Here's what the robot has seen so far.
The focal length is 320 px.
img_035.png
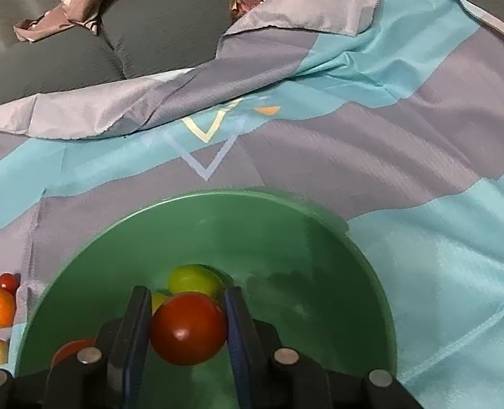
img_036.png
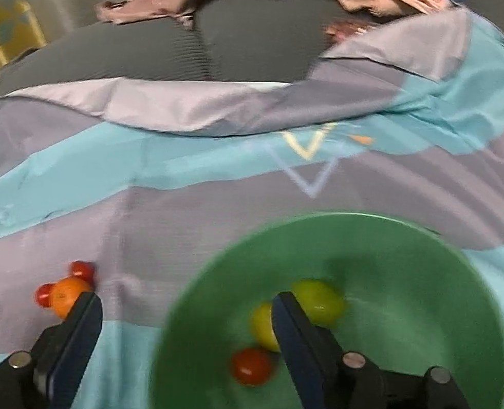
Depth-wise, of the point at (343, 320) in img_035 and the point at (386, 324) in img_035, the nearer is the point at (386, 324) in img_035.
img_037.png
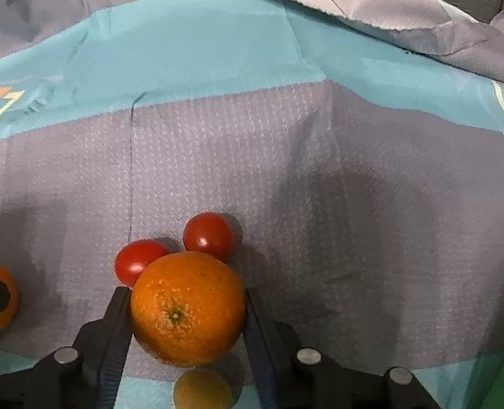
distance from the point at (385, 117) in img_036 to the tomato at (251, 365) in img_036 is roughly 39.7cm
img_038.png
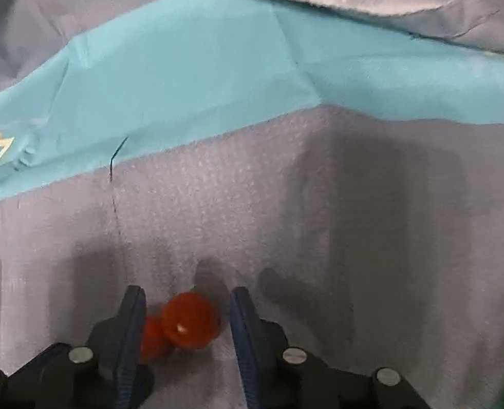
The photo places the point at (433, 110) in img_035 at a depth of 35.0cm.
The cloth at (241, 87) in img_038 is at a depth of 22.7cm.
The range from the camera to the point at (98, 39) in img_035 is 46.8cm.
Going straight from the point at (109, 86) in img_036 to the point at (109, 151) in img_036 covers 11.6cm.
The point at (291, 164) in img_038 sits 15.7cm from the camera.
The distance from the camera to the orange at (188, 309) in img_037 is 9.4cm.
